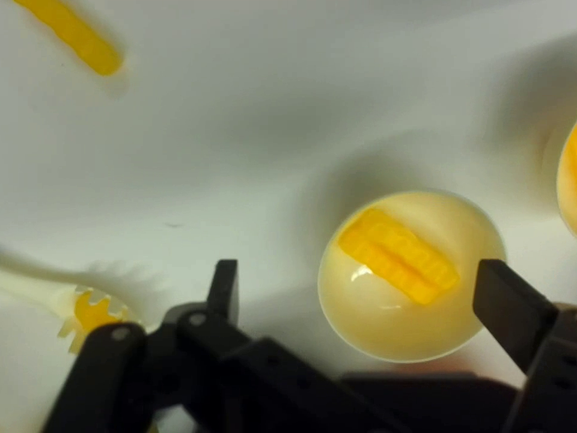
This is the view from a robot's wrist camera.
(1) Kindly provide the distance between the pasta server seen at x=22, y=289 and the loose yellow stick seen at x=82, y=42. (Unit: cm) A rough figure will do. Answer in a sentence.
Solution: I'd say 13 cm.
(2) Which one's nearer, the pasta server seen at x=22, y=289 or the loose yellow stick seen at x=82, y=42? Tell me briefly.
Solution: The loose yellow stick.
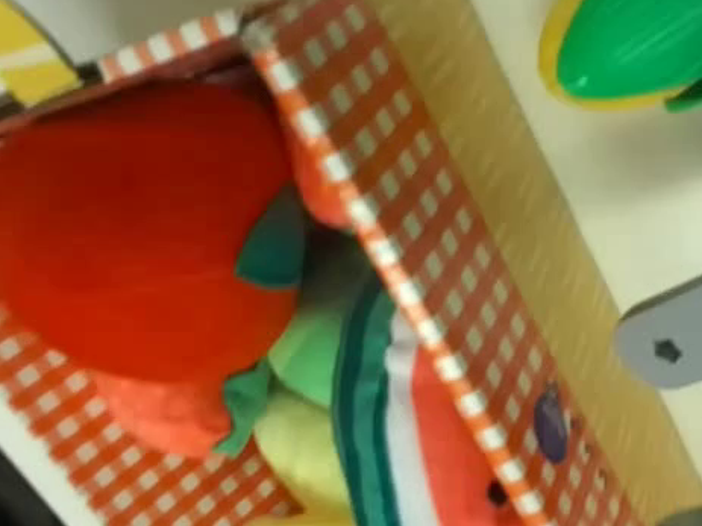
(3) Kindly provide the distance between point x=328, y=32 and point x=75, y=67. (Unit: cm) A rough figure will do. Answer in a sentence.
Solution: I'd say 6 cm.
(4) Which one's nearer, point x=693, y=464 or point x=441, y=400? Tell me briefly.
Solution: Point x=441, y=400.
